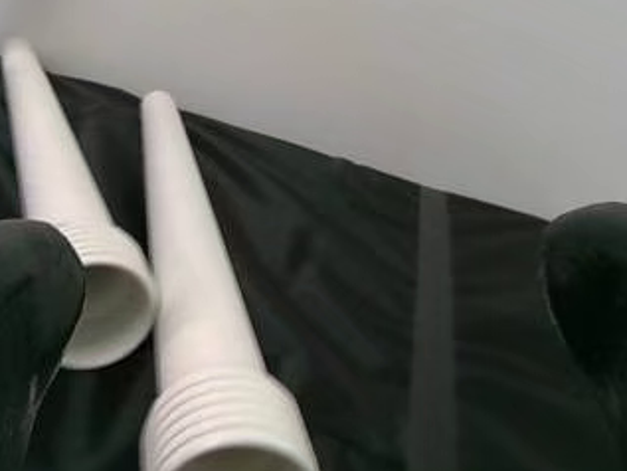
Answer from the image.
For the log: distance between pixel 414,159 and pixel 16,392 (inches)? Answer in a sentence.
The distance separating pixel 414,159 and pixel 16,392 is roughly 19.5 inches.
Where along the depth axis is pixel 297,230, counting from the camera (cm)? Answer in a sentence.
The distance from the camera to pixel 297,230 is 42.4 centimetres.
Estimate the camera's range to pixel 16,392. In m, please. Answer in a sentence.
The z-distance from the camera to pixel 16,392 is 0.078 metres.
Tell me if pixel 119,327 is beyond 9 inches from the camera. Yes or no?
Yes.
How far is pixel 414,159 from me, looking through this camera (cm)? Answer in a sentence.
The camera is separated from pixel 414,159 by 55.8 centimetres.
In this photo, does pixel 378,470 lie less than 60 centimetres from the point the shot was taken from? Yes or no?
Yes.
